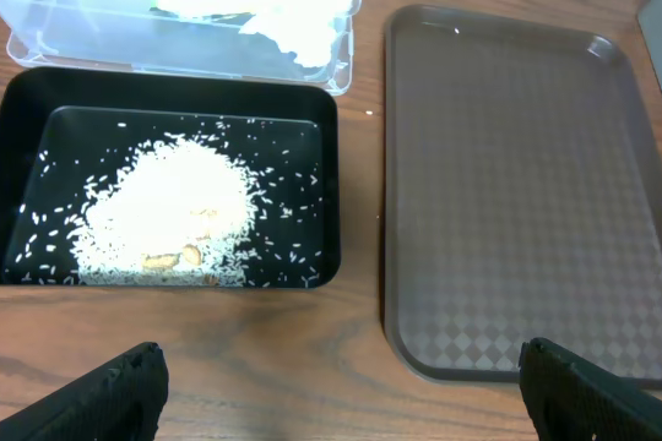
[request] How close are the fingertips to the brown serving tray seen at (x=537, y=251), distance-wise in inches? Just the number.
[reply] 13.2
